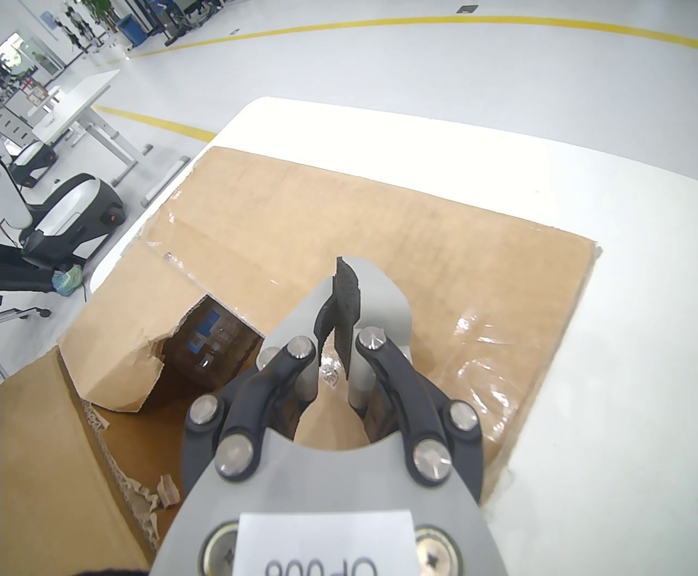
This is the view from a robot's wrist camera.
The bottle at <209, 341> vs the spot at <475, 115>, which is nearer the lens?
bottle at <209, 341>
I want to know how far the spot at <239, 39> is from the camera. Give it in meters. A rough figure will do.
2.7
what is distance of the spot at <557, 15> to the camera
Give it in meters. A rough figure will do.
1.3
